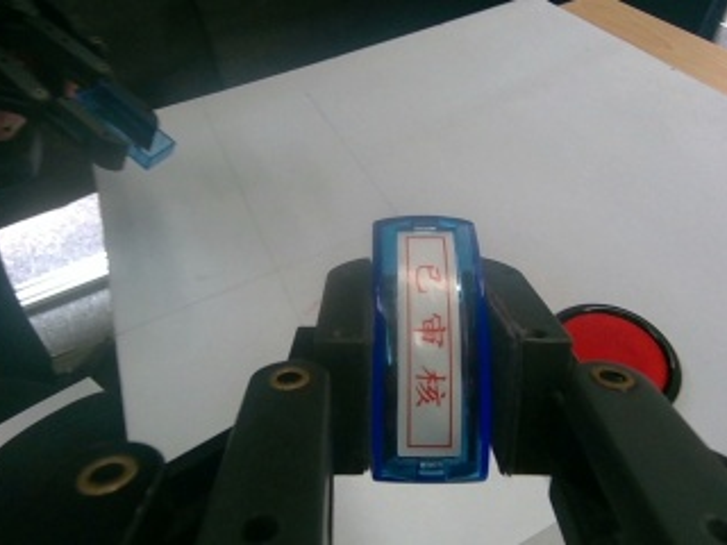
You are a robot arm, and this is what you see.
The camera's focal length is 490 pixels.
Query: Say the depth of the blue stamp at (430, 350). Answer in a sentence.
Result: That's 3.4 inches.
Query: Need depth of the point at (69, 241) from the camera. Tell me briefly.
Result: Estimated at 56.1 inches.
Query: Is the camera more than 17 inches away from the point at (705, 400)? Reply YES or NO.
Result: NO
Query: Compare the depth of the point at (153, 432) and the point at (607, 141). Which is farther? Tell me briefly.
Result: Looks like the point at (607, 141).
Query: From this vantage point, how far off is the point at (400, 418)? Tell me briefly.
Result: Approximately 3.4 inches.
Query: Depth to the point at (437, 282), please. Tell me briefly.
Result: About 3.6 inches.
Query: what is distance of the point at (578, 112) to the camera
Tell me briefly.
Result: Looks like 15.8 inches.
